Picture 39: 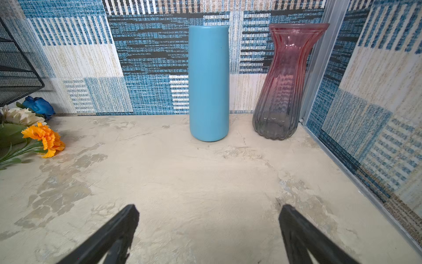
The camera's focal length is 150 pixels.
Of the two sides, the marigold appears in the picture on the left.
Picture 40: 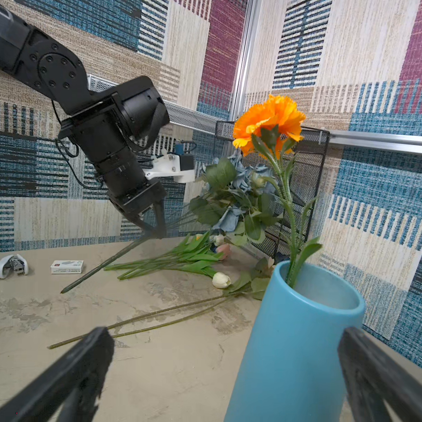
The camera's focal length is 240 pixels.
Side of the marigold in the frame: right.
